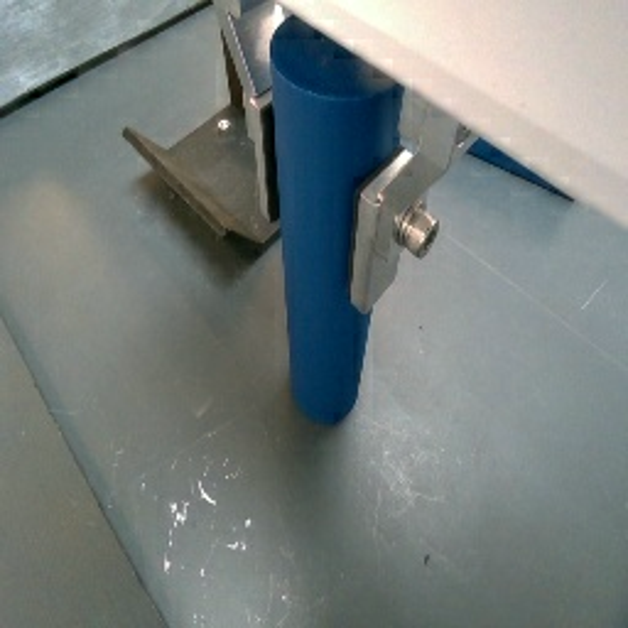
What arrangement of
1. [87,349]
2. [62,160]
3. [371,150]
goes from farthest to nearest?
[62,160]
[87,349]
[371,150]

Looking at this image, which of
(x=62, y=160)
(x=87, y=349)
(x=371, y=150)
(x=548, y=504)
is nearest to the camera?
(x=371, y=150)

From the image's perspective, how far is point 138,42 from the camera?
1.340 feet

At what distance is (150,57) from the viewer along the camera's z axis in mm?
397

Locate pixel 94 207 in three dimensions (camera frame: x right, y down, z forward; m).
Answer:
(-0.166, -0.063, 0.297)

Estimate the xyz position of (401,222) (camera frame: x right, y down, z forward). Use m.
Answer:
(0.028, -0.021, 0.115)

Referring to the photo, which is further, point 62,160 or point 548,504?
point 62,160

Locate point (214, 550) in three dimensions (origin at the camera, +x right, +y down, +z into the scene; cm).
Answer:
(-4.5, 8.7, 18.7)

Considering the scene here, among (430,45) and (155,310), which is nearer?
(430,45)

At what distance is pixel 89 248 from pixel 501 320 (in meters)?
0.288

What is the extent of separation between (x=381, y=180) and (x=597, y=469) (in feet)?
0.593

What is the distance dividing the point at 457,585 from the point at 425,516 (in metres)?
0.026

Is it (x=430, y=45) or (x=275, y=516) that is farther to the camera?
(x=275, y=516)

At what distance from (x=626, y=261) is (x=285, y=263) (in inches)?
9.96

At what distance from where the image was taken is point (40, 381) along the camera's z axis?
23.1 centimetres

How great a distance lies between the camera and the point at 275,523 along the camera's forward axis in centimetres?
19.2

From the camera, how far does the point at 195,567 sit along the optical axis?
184mm

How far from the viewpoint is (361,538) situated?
18.8 centimetres

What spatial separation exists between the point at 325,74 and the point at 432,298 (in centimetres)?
17.1

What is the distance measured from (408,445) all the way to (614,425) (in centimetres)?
11.6

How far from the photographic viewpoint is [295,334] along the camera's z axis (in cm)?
17.7

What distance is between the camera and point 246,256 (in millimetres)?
271

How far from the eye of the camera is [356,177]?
118mm
